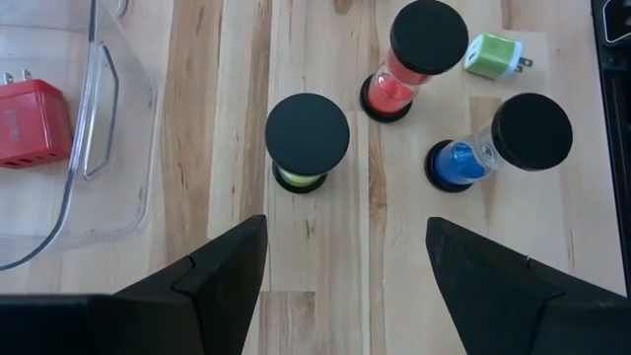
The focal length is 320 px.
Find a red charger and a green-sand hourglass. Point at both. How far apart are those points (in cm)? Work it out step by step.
Red charger: pixel (32, 124), depth ≈ 22.9 cm
Green-sand hourglass: pixel (307, 141), depth ≈ 17.3 cm
Difference in the image plane ≈ 20.3 cm
Depth difference = 22.9 - 17.3 = 5.6 cm
Straight-line distance = √(difference in the image plane² + depth difference²) = √(20.3² + 5.6²) = 21.1 cm
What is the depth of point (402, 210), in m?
0.272
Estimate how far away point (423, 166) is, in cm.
27.9
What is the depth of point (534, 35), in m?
0.307
